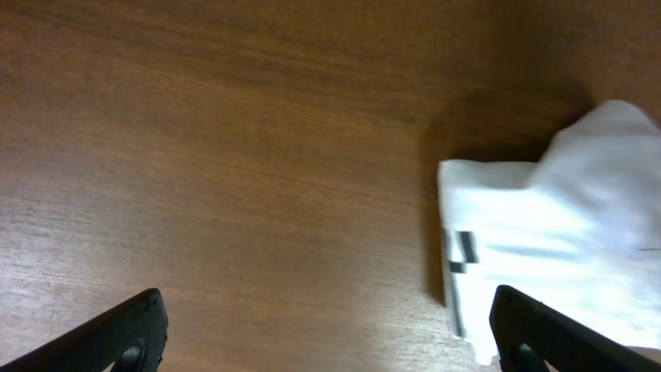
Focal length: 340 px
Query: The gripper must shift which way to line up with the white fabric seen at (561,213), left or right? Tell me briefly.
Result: It's right for the white fabric.
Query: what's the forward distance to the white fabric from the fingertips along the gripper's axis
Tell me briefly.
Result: Around 12.2 cm to go.
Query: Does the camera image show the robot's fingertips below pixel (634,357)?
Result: No.
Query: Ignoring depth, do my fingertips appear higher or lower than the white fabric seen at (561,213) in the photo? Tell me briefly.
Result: The fingertips are lower in the photo.
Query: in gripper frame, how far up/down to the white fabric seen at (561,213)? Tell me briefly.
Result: Shift 4.2 cm down.
